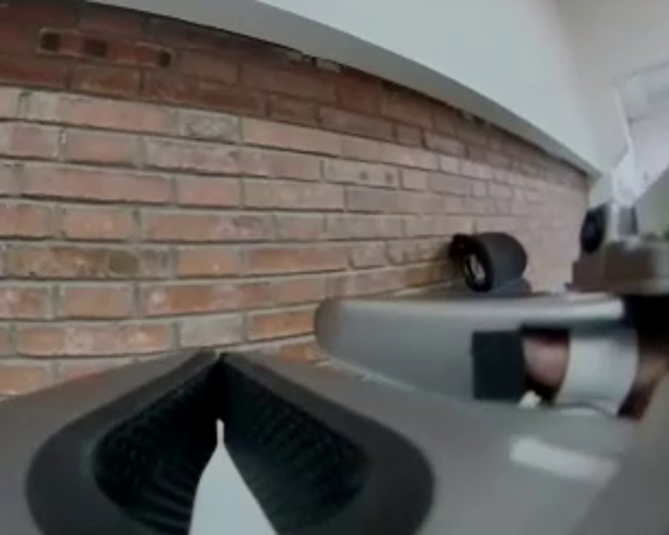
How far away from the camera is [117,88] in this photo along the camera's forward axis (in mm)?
371

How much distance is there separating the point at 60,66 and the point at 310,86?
47.5 centimetres

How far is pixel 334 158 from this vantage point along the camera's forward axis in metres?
0.660

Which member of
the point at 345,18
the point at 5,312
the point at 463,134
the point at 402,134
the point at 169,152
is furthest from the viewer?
the point at 463,134

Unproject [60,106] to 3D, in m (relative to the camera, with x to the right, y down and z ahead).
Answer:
(-0.377, -0.221, 0.318)

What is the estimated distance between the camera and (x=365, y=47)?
21.97 inches

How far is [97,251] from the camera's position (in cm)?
38.3

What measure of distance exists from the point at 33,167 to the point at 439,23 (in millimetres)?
937

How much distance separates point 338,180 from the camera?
66.9cm

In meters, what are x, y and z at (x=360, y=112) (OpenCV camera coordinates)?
(0.074, -0.336, 0.708)

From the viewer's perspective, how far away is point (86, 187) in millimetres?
361

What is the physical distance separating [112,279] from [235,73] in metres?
0.415

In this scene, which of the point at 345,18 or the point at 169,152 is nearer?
the point at 169,152

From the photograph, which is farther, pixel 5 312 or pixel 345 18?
pixel 345 18

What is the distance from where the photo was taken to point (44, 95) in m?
0.300

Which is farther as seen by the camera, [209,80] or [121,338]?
[209,80]

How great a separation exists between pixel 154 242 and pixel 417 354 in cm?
44.3

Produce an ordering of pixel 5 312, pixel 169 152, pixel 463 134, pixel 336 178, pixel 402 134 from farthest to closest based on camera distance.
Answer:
pixel 463 134
pixel 402 134
pixel 336 178
pixel 169 152
pixel 5 312

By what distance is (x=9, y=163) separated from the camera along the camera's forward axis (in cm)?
28.5

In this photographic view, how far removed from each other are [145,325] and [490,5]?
143.9 centimetres

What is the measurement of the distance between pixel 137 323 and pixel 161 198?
194 mm

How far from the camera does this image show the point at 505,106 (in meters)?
0.938

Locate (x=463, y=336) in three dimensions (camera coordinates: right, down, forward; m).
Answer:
(0.035, 0.019, 0.095)
